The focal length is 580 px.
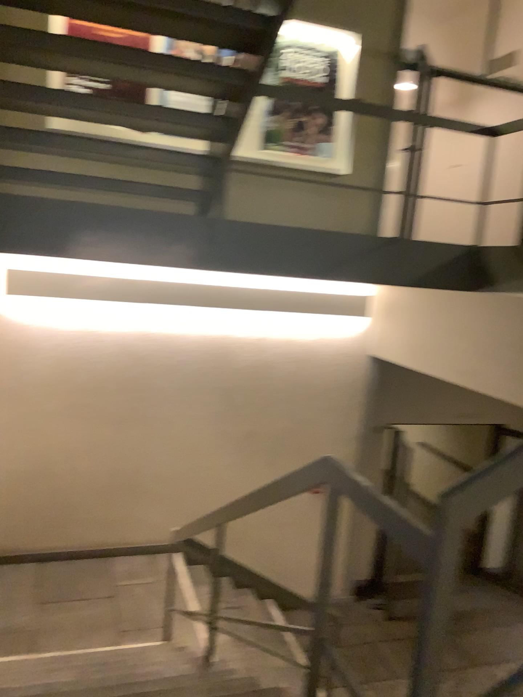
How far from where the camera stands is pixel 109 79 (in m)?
2.88

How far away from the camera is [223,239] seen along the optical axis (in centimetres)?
395

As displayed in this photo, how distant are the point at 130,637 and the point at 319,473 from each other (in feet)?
10.9

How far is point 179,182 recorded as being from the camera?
12.0 feet

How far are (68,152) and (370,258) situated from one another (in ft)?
7.15

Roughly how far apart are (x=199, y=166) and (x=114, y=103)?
676 mm

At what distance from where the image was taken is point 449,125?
4227 mm

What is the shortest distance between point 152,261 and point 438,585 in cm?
301

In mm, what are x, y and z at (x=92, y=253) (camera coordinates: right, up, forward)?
(-1081, 565, 3742)

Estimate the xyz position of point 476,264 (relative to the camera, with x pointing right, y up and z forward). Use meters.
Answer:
(1.69, 0.60, 4.54)

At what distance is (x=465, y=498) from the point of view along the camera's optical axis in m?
1.19

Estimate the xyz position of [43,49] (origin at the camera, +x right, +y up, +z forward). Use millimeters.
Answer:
(-1013, 1364, 2713)

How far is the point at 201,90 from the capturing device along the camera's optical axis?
2957mm

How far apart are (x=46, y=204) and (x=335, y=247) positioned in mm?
1968

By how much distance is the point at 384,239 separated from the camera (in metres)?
4.33

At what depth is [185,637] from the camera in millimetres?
4344

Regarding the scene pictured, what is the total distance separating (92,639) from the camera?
14.6 ft

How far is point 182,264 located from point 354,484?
247 centimetres
